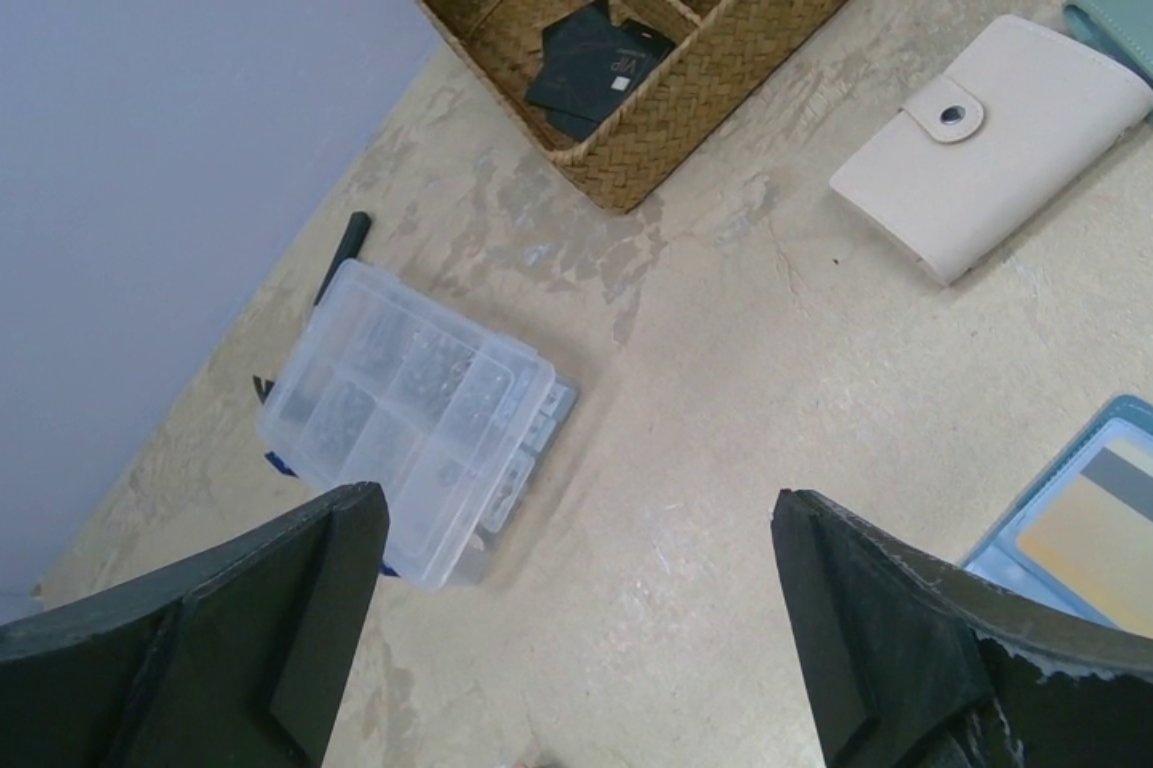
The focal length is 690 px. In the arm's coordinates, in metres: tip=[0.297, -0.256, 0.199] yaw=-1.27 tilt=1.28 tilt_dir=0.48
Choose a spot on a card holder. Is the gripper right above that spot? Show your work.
Card holder: at (1030, 104)
Where the gripper would land: (814, 586)
Gap right in the image ≈ 0.120 m
Gap up in the image ≈ 0.183 m
Image right, in the arm's axes = (cos(yaw), sin(yaw)) = (cos(-1.27), sin(-1.27)) = (0.296, -0.955)
Image up, in the arm's axes = (-sin(yaw), cos(yaw)) = (0.955, 0.296)
Move = gap right × image right + gap up × image up = 0.120 × (0.296, -0.955) + 0.183 × (0.955, 0.296) = (0.210, -0.060) m
Goal = tip + move = (0.297, -0.256) + (0.210, -0.060) = (0.507, -0.316) m
Length of the move = √(0.210² + (-0.060)²) = 0.218 m
Lined up (within 0.02 m)? 0.218 ≥ 0.02, so no
